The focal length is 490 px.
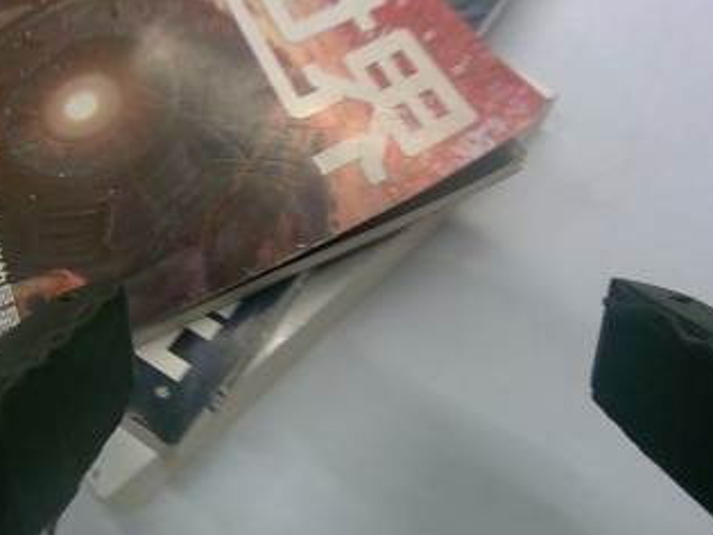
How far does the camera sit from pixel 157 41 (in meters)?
0.136

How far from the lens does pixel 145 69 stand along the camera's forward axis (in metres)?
0.133

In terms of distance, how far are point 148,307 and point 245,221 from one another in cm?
3.1

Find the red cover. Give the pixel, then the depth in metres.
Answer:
(179, 141), 0.125 metres

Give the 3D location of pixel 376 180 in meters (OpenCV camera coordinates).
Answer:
(0.005, -0.021, 0.120)

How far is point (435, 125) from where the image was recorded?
0.124 metres

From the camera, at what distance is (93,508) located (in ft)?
0.384

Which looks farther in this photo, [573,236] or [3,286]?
[573,236]

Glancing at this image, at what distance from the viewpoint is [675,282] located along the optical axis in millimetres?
159

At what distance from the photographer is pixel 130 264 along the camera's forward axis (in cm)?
11.5

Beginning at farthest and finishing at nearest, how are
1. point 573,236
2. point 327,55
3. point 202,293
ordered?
1. point 573,236
2. point 327,55
3. point 202,293

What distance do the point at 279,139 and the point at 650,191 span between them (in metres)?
0.132

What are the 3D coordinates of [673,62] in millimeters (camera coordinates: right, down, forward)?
(130, -85, 213)

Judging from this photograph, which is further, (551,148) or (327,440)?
(551,148)

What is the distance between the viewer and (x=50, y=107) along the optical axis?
5.16 inches

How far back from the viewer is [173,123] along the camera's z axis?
0.416 feet

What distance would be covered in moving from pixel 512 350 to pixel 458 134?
64mm

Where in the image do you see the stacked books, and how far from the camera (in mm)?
[225,359], 112 mm

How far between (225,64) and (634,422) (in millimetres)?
124
